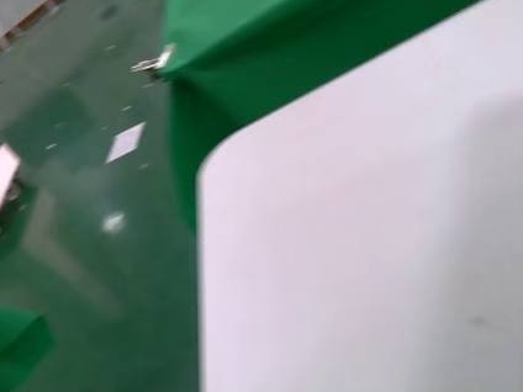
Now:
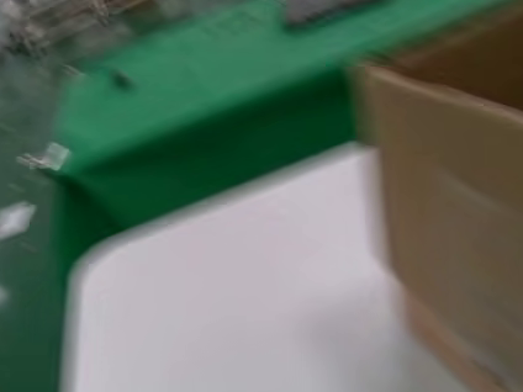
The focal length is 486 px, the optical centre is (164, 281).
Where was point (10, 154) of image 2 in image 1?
[117, 76]
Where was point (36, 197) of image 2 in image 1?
[145, 113]
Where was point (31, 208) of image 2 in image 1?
[141, 126]
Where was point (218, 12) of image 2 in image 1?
out of view
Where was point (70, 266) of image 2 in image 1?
[189, 173]
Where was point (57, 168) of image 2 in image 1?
[163, 65]
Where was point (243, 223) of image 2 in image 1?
[389, 89]
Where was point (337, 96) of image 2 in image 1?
out of view
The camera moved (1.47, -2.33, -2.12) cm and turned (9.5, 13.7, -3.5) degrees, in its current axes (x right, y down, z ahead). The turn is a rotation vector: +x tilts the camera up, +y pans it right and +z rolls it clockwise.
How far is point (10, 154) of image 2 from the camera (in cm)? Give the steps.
In image 1: (117, 76)
Lens distortion: small
Corrected for the turn = (117, 76) rotated by (-9.5, -13.7, 3.5) degrees = (11, 152)
Shift in y = 152 − 154 = -2 px, too small to triangulate
Depth ≈ 364.4 cm
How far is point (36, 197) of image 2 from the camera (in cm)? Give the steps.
In image 1: (145, 113)
Lens distortion: small
Corrected for the turn = (145, 113) rotated by (-9.5, -13.7, 3.5) degrees = (36, 191)
Shift in y = 191 − 197 = -6 px, too small to triangulate
Depth ≈ 288.7 cm
